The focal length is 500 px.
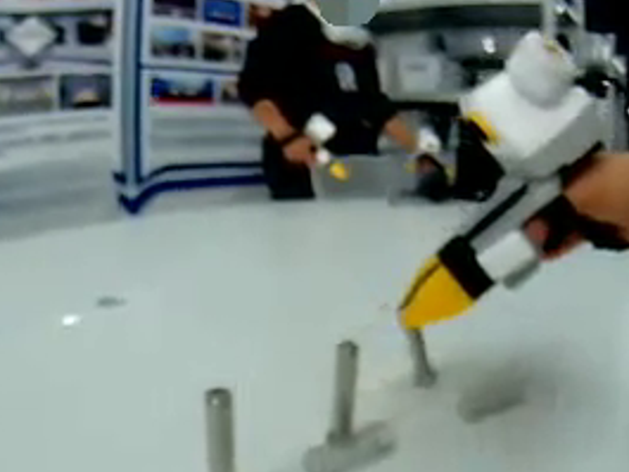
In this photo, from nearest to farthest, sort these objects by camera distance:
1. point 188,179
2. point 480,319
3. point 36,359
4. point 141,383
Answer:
point 141,383
point 36,359
point 480,319
point 188,179

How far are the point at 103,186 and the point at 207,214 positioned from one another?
0.26 metres

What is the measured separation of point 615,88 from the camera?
283.6 cm

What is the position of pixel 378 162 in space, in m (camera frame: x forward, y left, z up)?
(1.524, -0.194, 0.229)

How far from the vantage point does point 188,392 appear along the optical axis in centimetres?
30.9

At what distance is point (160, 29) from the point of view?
7.289 feet

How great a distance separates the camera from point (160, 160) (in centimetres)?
233.3

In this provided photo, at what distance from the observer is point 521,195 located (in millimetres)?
321

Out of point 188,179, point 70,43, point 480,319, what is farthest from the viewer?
point 188,179

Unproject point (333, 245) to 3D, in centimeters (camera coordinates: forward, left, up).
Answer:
(82.1, -3.1, -1.5)

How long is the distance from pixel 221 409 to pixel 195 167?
7.828 ft

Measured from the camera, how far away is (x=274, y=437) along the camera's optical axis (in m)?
0.26

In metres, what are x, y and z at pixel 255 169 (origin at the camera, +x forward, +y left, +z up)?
(2.735, 0.317, 0.369)

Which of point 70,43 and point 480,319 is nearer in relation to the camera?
point 480,319

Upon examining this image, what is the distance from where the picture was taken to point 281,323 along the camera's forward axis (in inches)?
17.45

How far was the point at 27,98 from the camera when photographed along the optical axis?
183.1 cm

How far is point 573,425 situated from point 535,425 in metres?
0.03

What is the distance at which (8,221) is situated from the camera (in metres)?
0.92

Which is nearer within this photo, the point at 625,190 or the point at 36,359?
the point at 625,190

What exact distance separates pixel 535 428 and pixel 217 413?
0.21 metres

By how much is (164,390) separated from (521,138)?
27.2 cm

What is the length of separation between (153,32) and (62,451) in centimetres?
234.3
